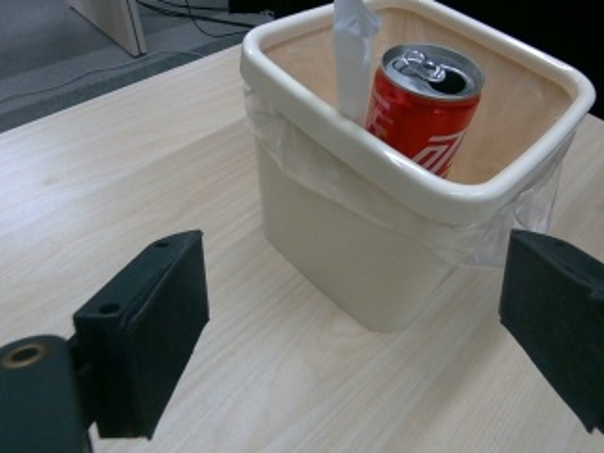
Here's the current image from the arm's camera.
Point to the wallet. no wallet in this image
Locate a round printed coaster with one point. not in the image
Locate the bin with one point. (369,246)
